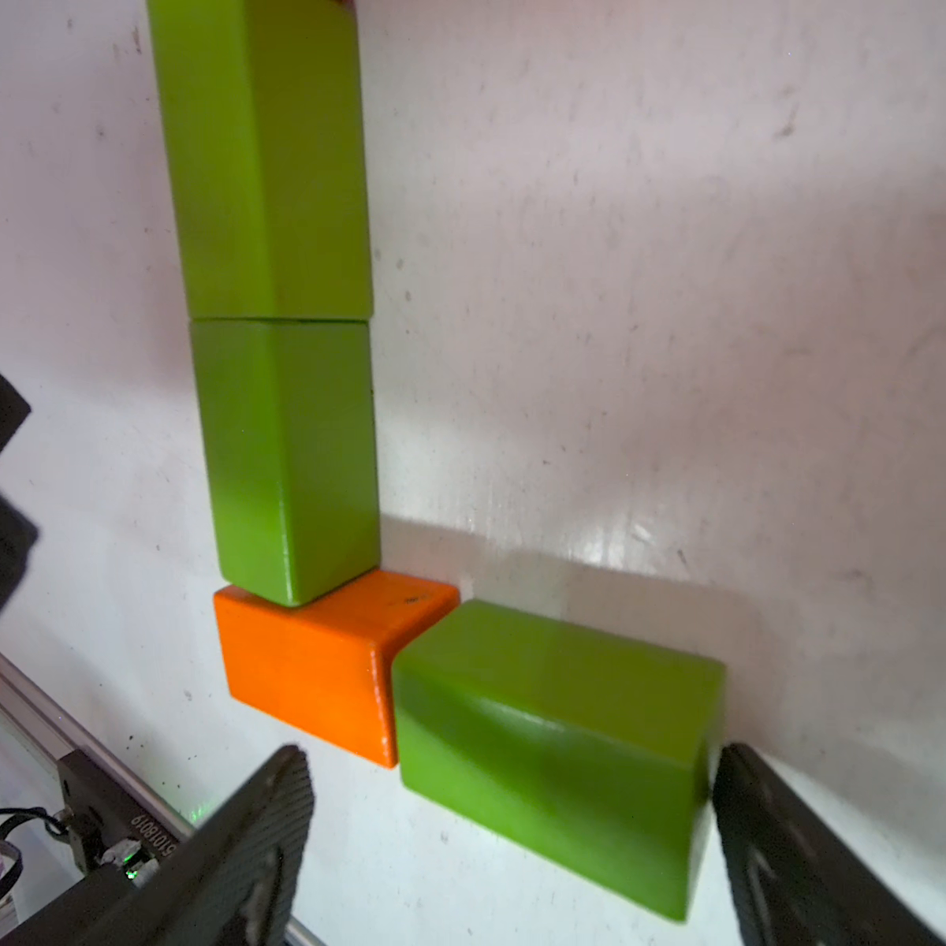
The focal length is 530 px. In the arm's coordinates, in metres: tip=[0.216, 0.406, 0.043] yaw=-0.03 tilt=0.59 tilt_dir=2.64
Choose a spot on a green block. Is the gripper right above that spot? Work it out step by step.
Green block: at (548, 736)
Going straight down, the gripper lands at: (531, 765)
Gap right in the image ≈ 0.003 m
Gap up in the image ≈ 0.007 m
Image right, in the arm's axes = (cos(yaw), sin(yaw)) = (cos(-0.03), sin(-0.03)) = (1.000, -0.030)
Image up, in the arm's axes = (-sin(yaw), cos(yaw)) = (0.030, 1.000)
Move = gap right × image right + gap up × image up = 0.003 × (1.000, -0.030) + 0.007 × (0.030, 1.000) = (0.003, 0.007) m
Goal = tip + move = (0.216, 0.406) + (0.003, 0.007) = (0.219, 0.413) m
Length of the move = √(0.003² + 0.007²) = 0.008 m
Lined up (within 0.02 m)? 0.008 < 0.02, so yes
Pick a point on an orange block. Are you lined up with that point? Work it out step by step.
Orange block: at (310, 664)
Going straight down, the gripper lands at: (531, 765)
Gap right in the image ≈ -0.061 m
Gap up in the image ≈ 0.000 m
Image right, in the arm's axes = (cos(yaw), sin(yaw)) = (cos(-0.03), sin(-0.03)) = (1.000, -0.030)
Image up, in the arm's axes = (-sin(yaw), cos(yaw)) = (0.030, 1.000)
Move = gap right × image right + gap up × image up = -0.061 × (1.000, -0.030) + 0.000 × (0.030, 1.000) = (-0.061, 0.002) m
Goal = tip + move = (0.216, 0.406) + (-0.061, 0.002) = (0.155, 0.408) m
Length of the move = √((-0.061)² + 0.002²) = 0.061 m
Lined up (within 0.02 m)? 0.061 ≥ 0.02, so no
